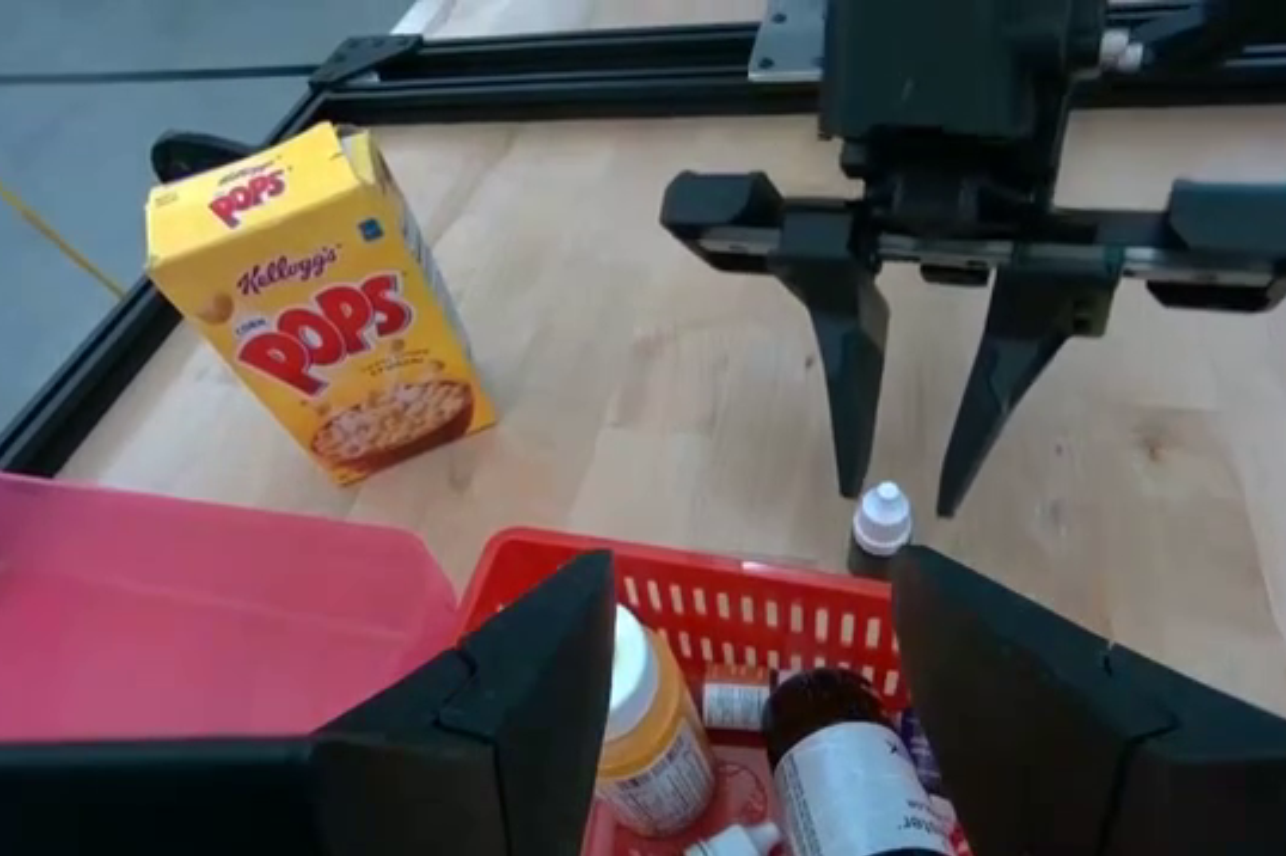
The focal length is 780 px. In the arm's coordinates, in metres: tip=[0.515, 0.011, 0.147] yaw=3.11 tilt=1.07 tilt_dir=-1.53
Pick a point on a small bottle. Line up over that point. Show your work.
Small bottle: pixel (854, 802)
Where the gripper would land: (775, 793)
Gap right in the image ≈ 0.017 m
Gap up in the image ≈ -0.005 m
Image right, in the arm's axes = (cos(yaw), sin(yaw)) = (cos(3.11), sin(3.11)) = (-1.000, 0.032)
Image up, in the arm's axes = (-sin(yaw), cos(yaw)) = (-0.032, -1.000)
Move = gap right * image right + gap up * image up = 0.017 * (-1.000, 0.032) + (-0.005) * (-0.032, -1.000) = (-0.017, 0.006) m
New position = tip + move = (0.515, 0.011) + (-0.017, 0.006) = (0.498, 0.017) m
Distance to move = sqrt((-0.017)^2 + 0.006^2) = 0.018 m
Lined up to begin with (within 0.02 m)? 0.018 < 0.02, so yes
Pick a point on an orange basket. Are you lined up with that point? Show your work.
Orange basket: pixel (754, 613)
Where the gripper would land: (775, 793)
Gap right in the image ≈ -0.002 m
Gap up in the image ≈ 0.047 m
Image right, in the arm's axes = (cos(yaw), sin(yaw)) = (cos(3.11), sin(3.11)) = (-1.000, 0.032)
Image up, in the arm's axes = (-sin(yaw), cos(yaw)) = (-0.032, -1.000)
Move = gap right * image right + gap up * image up = -0.002 * (-1.000, 0.032) + 0.047 * (-0.032, -1.000) = (0.000, -0.047) m
New position = tip + move = (0.515, 0.011) + (0.000, -0.047) = (0.515, -0.036) m
Distance to move = sqrt(0.000^2 + (-0.047)^2) = 0.047 m
Lined up (within 0.02 m)? 0.047 >= 0.02, so no
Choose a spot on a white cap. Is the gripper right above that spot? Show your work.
White cap: pixel (880, 522)
Where the gripper would land: (775, 793)
Gap right in the image ≈ 0.037 m
Gap up in the image ≈ 0.074 m
Image right, in the arm's axes = (cos(yaw), sin(yaw)) = (cos(3.11), sin(3.11)) = (-1.000, 0.032)
Image up, in the arm's axes = (-sin(yaw), cos(yaw)) = (-0.032, -1.000)
Move = gap right * image right + gap up * image up = 0.037 * (-1.000, 0.032) + 0.074 * (-0.032, -1.000) = (-0.039, -0.073) m
New position = tip + move = (0.515, 0.011) + (-0.039, -0.073) = (0.476, -0.062) m
Distance to move = sqrt((-0.039)^2 + (-0.073)^2) = 0.083 m
Lined up (within 0.02 m)? 0.083 >= 0.02, so no
